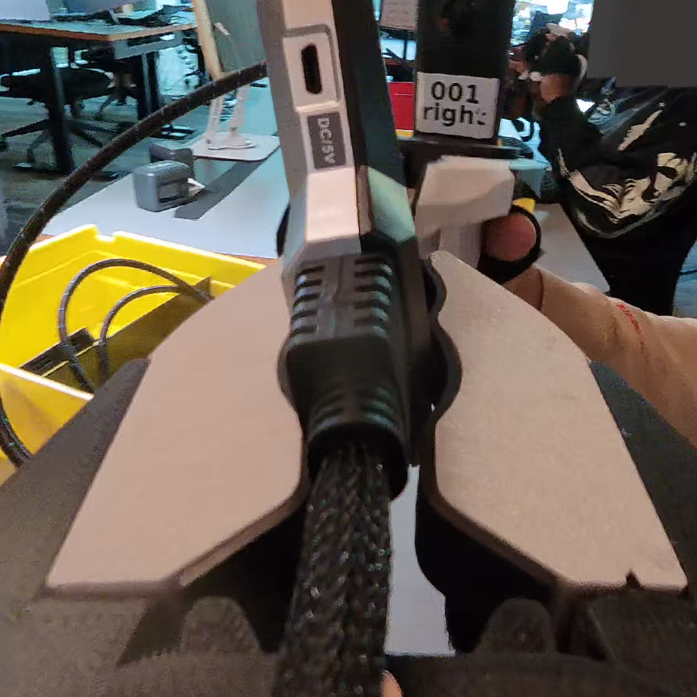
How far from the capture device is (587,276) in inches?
30.23

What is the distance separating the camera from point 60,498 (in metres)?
0.07

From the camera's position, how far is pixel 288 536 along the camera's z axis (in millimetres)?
73

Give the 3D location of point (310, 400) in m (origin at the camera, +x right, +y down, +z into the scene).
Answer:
(-0.005, 0.006, 0.081)

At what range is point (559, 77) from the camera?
110.1 centimetres

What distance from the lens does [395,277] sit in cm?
9.1

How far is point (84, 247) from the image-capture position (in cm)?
57.8

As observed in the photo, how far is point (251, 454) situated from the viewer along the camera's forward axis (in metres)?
0.08

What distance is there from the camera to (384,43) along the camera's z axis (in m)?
3.18

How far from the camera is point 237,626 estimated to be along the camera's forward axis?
0.203 feet
